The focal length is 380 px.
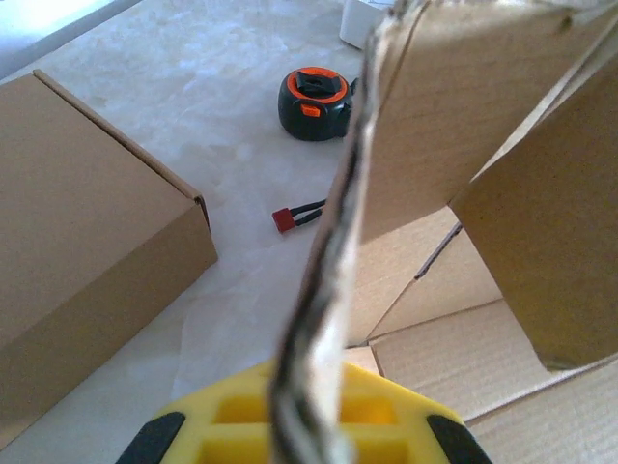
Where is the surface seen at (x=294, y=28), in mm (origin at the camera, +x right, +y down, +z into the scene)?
(-9, -214, 391)

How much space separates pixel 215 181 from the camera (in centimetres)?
26.3

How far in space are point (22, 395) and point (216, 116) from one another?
222mm

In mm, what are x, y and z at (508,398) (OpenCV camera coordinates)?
(102, 81, 187)

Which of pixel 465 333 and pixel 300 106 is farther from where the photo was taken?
pixel 300 106

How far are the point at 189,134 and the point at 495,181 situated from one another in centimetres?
24.7

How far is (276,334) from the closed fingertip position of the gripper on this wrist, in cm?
11.2

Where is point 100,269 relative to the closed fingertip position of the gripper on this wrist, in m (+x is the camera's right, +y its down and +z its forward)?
(-0.088, -0.020, 0.069)

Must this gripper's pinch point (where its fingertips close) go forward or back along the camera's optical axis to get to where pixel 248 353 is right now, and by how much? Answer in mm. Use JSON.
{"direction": "forward", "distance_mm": 104}

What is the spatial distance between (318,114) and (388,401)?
229 millimetres

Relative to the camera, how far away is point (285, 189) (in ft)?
0.864

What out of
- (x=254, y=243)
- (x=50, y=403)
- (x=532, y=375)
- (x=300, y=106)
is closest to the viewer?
(x=50, y=403)

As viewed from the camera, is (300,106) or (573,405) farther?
(300,106)

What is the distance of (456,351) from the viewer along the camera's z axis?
194mm

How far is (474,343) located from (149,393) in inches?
6.53

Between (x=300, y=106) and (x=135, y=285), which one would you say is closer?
(x=135, y=285)

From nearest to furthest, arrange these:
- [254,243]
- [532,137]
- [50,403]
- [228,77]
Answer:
[532,137] < [50,403] < [254,243] < [228,77]

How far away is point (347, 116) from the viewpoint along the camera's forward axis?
27.9 centimetres

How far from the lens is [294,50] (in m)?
0.366

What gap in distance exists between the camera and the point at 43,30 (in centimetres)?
35.0

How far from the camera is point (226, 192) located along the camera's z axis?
258mm

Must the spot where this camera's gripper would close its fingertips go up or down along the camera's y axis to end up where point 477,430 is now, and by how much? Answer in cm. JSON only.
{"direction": "down", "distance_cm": 5.9}

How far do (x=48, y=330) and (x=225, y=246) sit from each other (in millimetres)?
103

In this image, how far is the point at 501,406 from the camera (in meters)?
0.185

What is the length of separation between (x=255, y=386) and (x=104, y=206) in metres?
0.145

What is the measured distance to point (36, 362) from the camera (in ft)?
0.512

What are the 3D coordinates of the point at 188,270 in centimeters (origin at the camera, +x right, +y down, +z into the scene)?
(-6.2, 1.9, 20.8)
